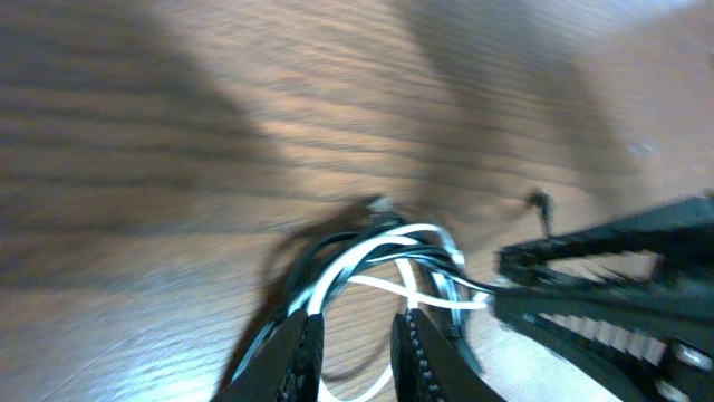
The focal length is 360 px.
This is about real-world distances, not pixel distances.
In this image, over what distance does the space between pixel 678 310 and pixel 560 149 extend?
23.3cm

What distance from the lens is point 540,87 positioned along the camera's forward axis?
295 millimetres

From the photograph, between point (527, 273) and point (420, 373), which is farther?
point (527, 273)

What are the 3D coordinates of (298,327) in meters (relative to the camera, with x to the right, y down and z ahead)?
(-0.014, 0.028, 0.081)

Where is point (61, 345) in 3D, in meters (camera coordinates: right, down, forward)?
(-0.092, 0.045, 0.111)

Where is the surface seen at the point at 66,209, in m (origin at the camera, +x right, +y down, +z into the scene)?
(-0.092, 0.003, 0.113)

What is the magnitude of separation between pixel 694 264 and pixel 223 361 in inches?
7.18

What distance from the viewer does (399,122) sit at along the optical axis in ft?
0.657

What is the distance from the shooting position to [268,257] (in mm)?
151

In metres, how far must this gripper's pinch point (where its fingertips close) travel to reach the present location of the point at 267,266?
0.067

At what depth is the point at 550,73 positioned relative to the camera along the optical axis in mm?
307

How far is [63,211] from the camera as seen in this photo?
0.112 m

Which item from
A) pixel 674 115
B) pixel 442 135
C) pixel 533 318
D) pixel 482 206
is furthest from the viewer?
pixel 674 115

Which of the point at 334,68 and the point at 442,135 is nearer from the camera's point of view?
the point at 334,68

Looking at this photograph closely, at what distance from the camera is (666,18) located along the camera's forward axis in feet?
1.747

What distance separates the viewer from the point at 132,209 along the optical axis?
4.85 inches

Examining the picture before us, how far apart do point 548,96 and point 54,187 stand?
0.328 metres

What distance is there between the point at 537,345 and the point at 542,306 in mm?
166

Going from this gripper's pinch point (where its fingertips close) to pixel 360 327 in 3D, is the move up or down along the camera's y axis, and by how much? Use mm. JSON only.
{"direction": "down", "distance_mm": 28}

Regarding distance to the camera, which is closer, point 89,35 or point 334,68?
point 89,35

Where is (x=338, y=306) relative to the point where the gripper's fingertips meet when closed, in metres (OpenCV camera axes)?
(-0.009, 0.016, 0.075)

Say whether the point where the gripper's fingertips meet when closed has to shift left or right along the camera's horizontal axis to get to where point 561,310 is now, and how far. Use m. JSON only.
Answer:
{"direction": "right", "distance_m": 0.075}

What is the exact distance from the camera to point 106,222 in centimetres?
11.9

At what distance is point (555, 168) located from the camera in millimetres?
302

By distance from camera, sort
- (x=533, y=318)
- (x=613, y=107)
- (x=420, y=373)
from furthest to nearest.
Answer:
1. (x=613, y=107)
2. (x=533, y=318)
3. (x=420, y=373)

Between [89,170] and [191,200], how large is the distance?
32 millimetres

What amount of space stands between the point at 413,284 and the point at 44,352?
152mm
